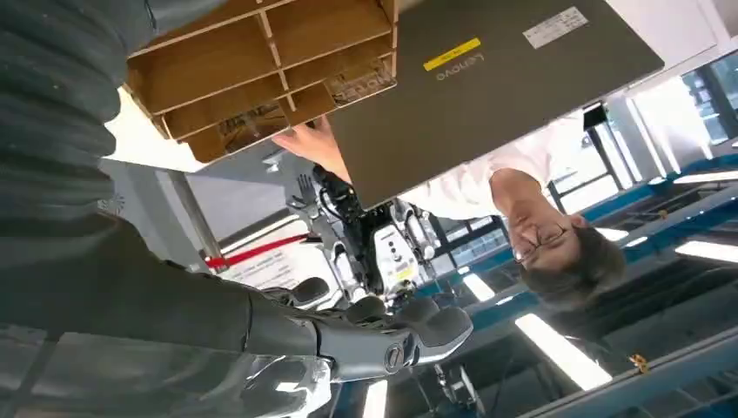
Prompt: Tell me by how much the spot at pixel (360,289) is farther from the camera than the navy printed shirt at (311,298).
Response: navy printed shirt not visible

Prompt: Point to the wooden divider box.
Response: (260,61)

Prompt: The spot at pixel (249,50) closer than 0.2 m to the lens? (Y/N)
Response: N

